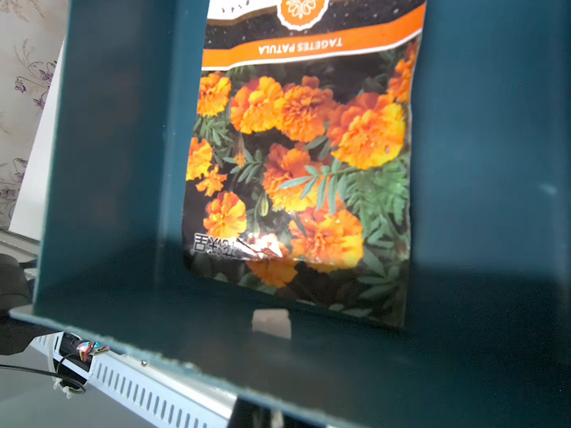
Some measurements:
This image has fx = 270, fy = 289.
**At what distance from the camera does pixel (450, 176) appear? [centimeters] Answer in a sentence.**
From the viewpoint of this photo, pixel (450, 176) is 11.2 centimeters away.

**In the actual world, pixel (287, 214) is how far from pixel (482, 167)? [centimeters] Answer in a sentence.**
A straight line from pixel (287, 214) to pixel (482, 167) would be 7.8 centimeters long.

**Is the camera more than 40 centimeters away from pixel (166, 150)?**
no

**Which is nearer in depth, pixel (283, 52) or pixel (482, 167)? Answer in a sentence.**
Of pixel (482, 167) and pixel (283, 52), the one nearer the lens is pixel (482, 167).

**Between pixel (290, 196) and pixel (202, 54), which is nearer the lens? Answer in a sentence.**
Looking at pixel (202, 54) and pixel (290, 196), what sits nearer the lens is pixel (290, 196).

**Report the depth value at pixel (287, 214). [centimeters] Answer in a sentence.**
Pixel (287, 214) appears at a camera distance of 12.4 centimeters.

